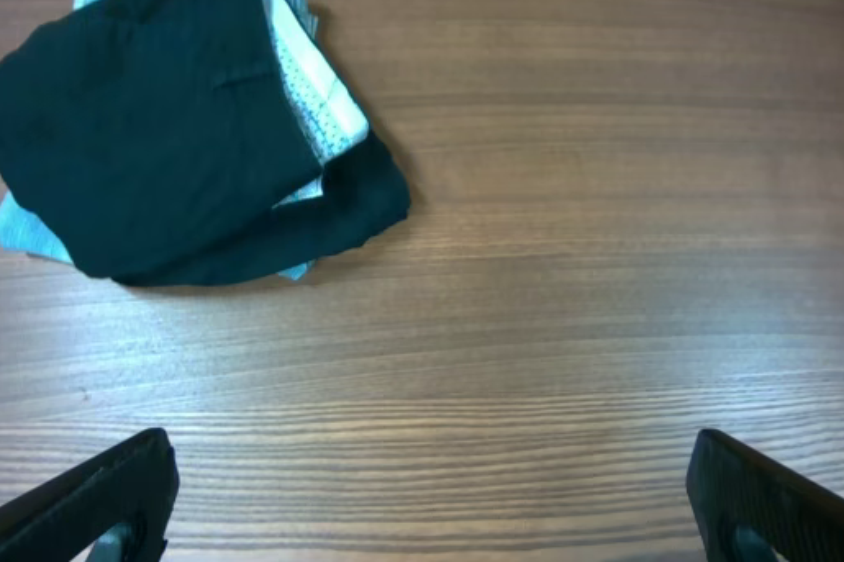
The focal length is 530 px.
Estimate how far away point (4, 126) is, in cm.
34.0
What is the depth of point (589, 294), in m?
0.475
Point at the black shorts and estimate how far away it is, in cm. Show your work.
Position in the image: (159, 122)
Edge pixels: (78, 12), (274, 270)
Apparent size = √((274 - 78)² + (270 - 12)²) = 324 px
True size ≈ 23.5 cm
Depth = focal length × true size / apparent size = 530 × 23.5 / 324 = 38.4 cm
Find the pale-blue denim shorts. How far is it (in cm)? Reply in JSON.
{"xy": [27, 231], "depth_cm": 41.4}
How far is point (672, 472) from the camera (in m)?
0.444
